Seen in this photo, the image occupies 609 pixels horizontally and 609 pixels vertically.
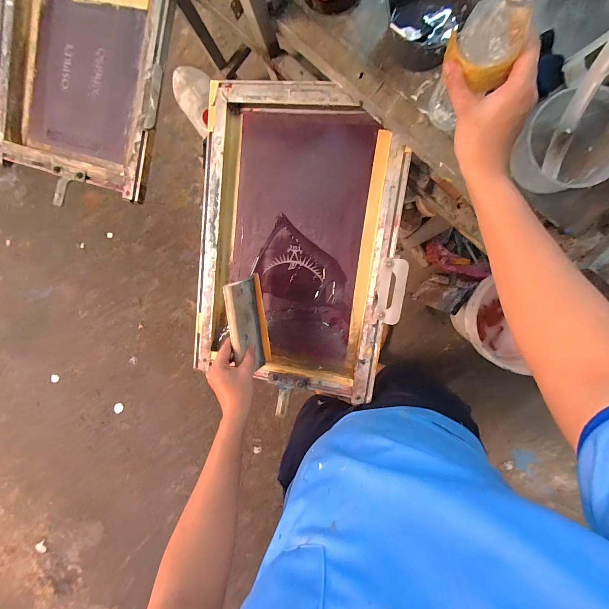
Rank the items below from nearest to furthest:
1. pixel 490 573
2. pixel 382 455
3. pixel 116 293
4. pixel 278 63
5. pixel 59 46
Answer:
pixel 490 573, pixel 382 455, pixel 278 63, pixel 59 46, pixel 116 293

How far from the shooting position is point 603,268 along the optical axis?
438 millimetres

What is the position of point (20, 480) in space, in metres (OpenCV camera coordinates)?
(-1.423, 0.884, 1.578)

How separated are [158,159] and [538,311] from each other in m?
1.390

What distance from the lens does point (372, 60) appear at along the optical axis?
0.463 m

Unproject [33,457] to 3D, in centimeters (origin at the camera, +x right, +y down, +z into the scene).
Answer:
(-133.5, 75.5, 155.3)

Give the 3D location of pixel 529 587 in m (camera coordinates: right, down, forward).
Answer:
(0.125, 0.157, 0.175)

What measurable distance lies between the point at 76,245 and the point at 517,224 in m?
1.689

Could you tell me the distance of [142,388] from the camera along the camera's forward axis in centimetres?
150.1

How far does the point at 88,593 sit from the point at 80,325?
1.340 m

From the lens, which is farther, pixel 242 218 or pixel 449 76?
pixel 242 218

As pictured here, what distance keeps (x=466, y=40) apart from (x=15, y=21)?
87.1 cm

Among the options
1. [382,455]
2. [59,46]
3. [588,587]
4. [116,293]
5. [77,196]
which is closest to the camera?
[588,587]

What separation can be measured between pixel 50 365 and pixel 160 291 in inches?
26.93

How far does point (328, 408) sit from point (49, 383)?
60.47 inches

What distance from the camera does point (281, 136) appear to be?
62.3 cm

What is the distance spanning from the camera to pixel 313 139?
2.030 feet

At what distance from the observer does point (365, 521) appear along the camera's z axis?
272 millimetres

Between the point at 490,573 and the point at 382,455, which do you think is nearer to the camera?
the point at 490,573

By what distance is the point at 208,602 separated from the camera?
0.363m

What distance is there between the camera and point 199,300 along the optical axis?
69.3 centimetres

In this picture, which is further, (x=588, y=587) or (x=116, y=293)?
(x=116, y=293)

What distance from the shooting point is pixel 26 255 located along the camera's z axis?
1.470 metres
